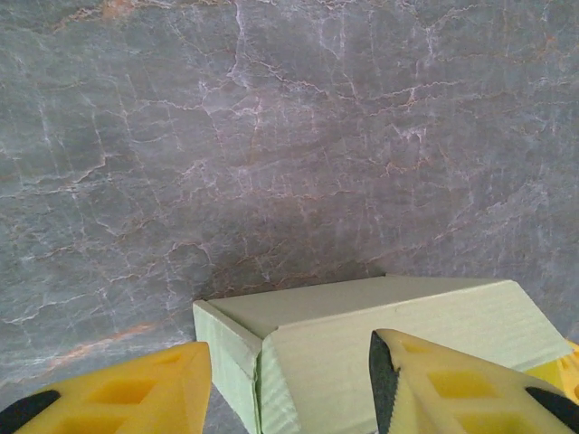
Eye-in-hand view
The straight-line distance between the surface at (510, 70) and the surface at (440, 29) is 9.3 cm.
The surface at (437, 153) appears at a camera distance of 28.3 cm.
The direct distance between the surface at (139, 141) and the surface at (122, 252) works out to 6.0 cm.
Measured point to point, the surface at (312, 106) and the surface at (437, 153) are 12.0 cm apart.
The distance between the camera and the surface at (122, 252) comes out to 19.1 cm.
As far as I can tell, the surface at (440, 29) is 26.3 cm from the camera.
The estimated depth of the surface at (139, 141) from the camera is 18.5 cm.
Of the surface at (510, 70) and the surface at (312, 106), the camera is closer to the surface at (312, 106).
